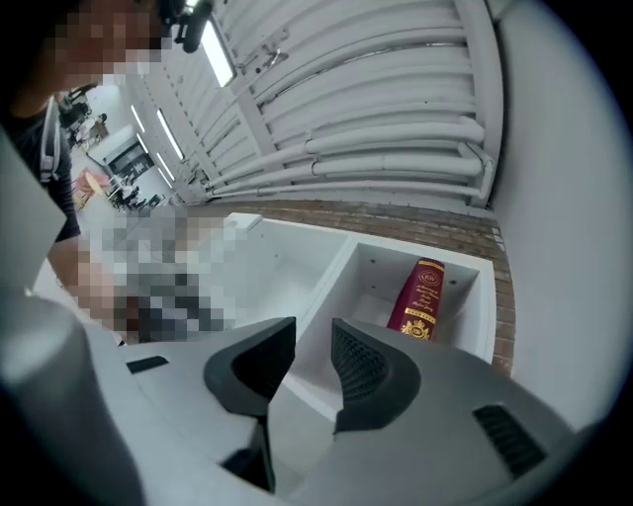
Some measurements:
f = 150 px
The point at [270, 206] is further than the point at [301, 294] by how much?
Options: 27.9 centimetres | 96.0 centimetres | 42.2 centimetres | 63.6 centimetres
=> 96.0 centimetres
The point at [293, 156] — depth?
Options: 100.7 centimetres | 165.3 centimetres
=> 100.7 centimetres
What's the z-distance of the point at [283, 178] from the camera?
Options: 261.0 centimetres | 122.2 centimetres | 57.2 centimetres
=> 122.2 centimetres
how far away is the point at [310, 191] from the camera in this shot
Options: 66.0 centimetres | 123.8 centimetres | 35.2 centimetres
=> 123.8 centimetres
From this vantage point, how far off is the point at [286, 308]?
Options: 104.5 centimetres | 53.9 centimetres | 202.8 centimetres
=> 53.9 centimetres
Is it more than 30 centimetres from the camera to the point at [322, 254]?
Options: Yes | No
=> Yes
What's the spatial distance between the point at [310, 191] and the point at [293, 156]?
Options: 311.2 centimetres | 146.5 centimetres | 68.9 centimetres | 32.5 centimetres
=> 32.5 centimetres
